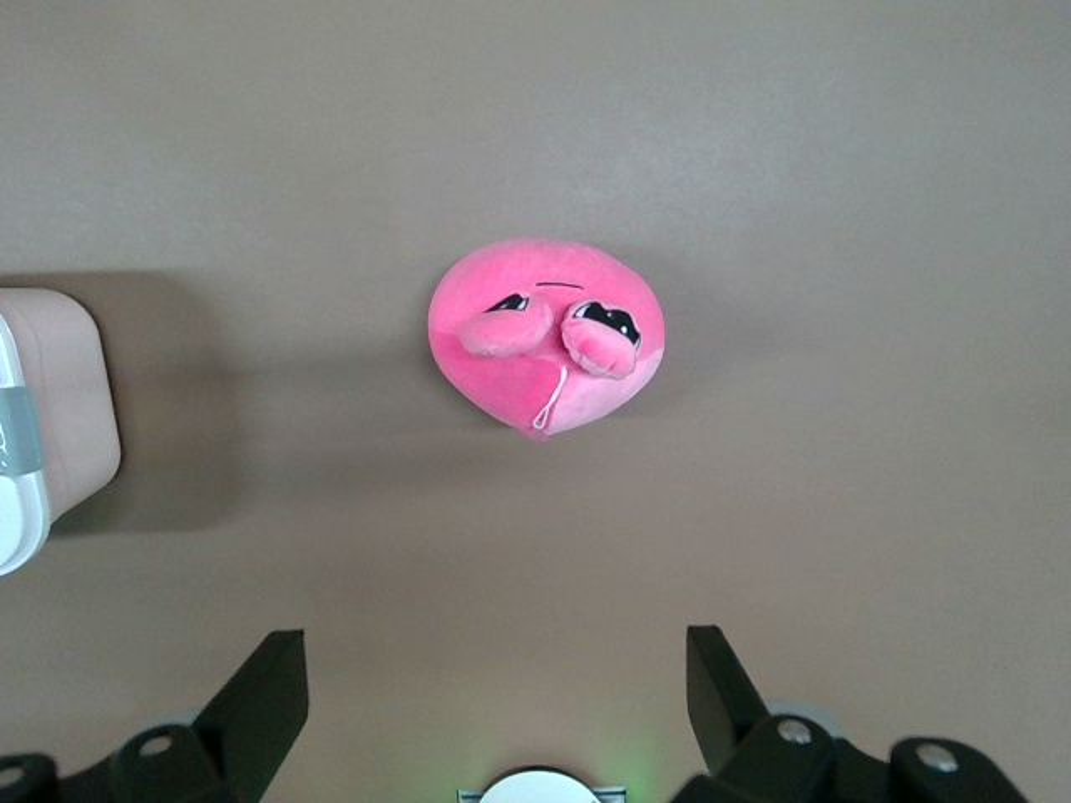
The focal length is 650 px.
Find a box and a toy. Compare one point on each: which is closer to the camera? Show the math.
Box: at (52, 404), depth ≈ 52.0 cm
Toy: at (546, 335), depth ≈ 43.9 cm
Compare the depths: 43.9 < 52.0
Closer: toy
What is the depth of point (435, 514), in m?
0.640
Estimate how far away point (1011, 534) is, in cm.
62.8
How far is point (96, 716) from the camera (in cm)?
70.4
